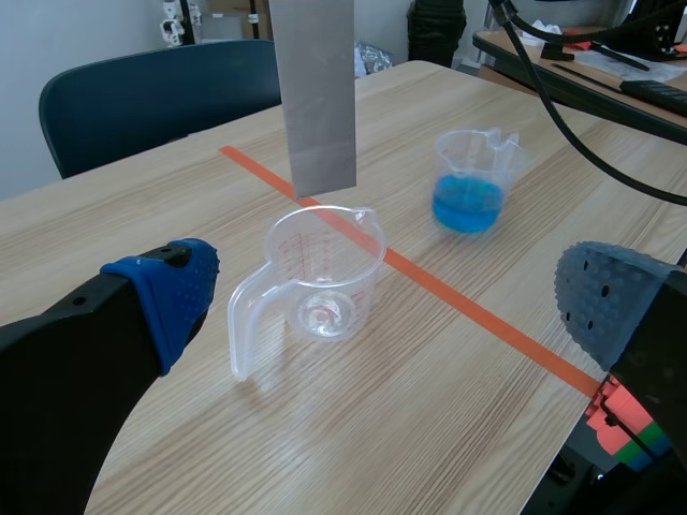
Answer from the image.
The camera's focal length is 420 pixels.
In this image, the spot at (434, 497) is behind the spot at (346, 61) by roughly 5 cm.
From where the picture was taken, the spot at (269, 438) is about 30 cm away.
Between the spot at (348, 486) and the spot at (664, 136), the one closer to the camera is the spot at (348, 486).
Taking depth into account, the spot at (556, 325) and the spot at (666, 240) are 22 cm apart.
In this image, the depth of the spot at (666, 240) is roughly 48 cm.
